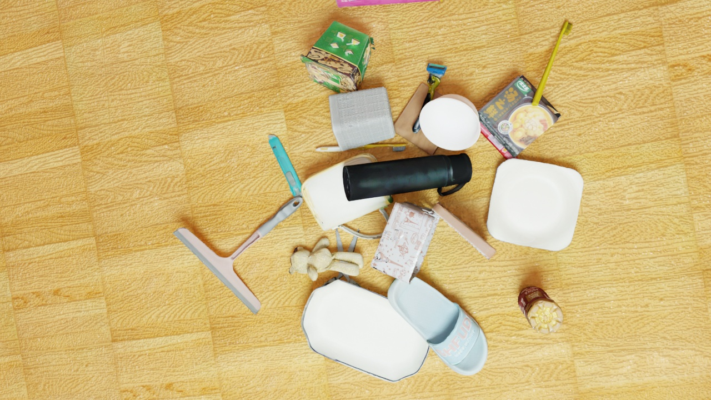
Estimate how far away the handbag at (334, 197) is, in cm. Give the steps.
Opposite edges: (302, 196), (390, 196)
True size across the line of sight ≈ 18.2 cm
Size in the image = 390 - 302 = 88 px
Focal length ≈ 510 px
Distance = focal length * true size / size in the image = 510 * 18.2 / 88 = 105.5 cm
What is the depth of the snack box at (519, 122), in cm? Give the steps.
Opposite edges: (490, 142), (543, 96)
True size across the line of sight ≈ 13.4 cm
Size in the image = sqrt((543 - 490)^2 + (142 - 96)^2) = 70 px
Distance = focal length * true size / size in the image = 510 * 13.4 / 70 = 97.6 cm
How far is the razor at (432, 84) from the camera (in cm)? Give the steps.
Opposite edges: (436, 64), (416, 132)
True size across the line of sight ≈ 14.2 cm
Size in the image = sqrt((436 - 416)^2 + (132 - 64)^2) = 71 px
Distance = focal length * true size / size in the image = 510 * 14.2 / 71 = 102.0 cm
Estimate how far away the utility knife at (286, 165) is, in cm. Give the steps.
Opposite edges: (272, 134), (300, 196)
True size across the line of sight ≈ 14.4 cm
Size in the image = sqrt((300 - 272)^2 + (196 - 134)^2) = 68 px
Distance = focal length * true size / size in the image = 510 * 14.4 / 68 = 108.0 cm
